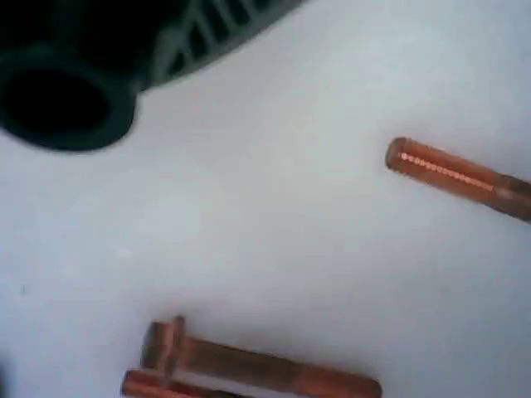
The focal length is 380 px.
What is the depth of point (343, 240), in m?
0.12
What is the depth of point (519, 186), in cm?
11.2
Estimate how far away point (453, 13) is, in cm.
9.1
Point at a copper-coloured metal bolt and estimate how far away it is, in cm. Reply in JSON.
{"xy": [454, 174], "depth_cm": 11.1}
